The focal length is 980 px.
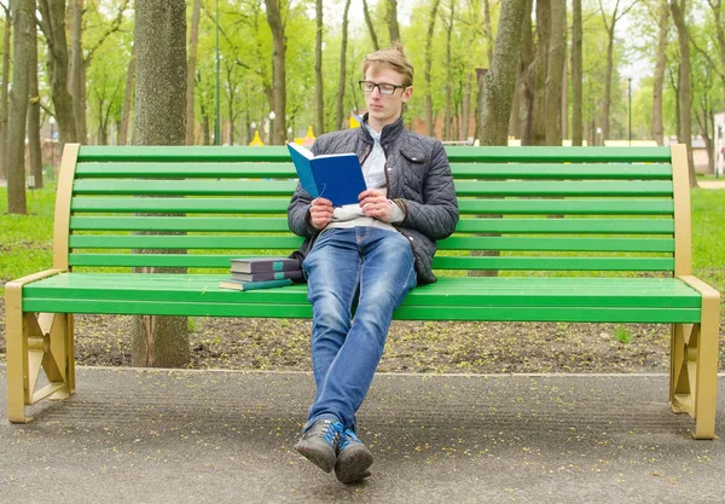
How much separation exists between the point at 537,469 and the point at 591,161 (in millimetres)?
1682

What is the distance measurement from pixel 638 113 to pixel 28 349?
224 ft

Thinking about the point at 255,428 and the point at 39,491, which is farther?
the point at 255,428

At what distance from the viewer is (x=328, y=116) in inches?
2085

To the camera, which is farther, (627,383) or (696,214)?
(696,214)

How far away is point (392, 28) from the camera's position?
21703mm

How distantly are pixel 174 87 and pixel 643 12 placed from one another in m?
31.6

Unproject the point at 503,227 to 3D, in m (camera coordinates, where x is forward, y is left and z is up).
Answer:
(4.54, -0.65, 0.11)

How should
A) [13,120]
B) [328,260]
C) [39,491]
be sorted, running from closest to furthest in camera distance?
1. [39,491]
2. [328,260]
3. [13,120]

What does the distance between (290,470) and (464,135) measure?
121 ft

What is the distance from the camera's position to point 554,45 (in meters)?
12.2

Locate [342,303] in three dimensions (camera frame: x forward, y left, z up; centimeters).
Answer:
(375, 8, -20)

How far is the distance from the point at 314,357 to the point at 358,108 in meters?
51.4

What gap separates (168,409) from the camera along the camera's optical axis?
14.2 ft

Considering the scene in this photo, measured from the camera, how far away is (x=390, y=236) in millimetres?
4043

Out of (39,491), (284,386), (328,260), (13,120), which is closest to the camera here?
(39,491)

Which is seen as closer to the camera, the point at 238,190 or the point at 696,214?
the point at 238,190

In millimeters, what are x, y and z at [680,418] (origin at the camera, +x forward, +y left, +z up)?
(4238, -1380, -723)

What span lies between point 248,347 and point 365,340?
252 centimetres

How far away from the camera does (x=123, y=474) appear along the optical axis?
349 centimetres

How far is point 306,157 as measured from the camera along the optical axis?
383cm

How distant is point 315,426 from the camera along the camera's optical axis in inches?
128

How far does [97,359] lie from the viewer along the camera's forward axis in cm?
553
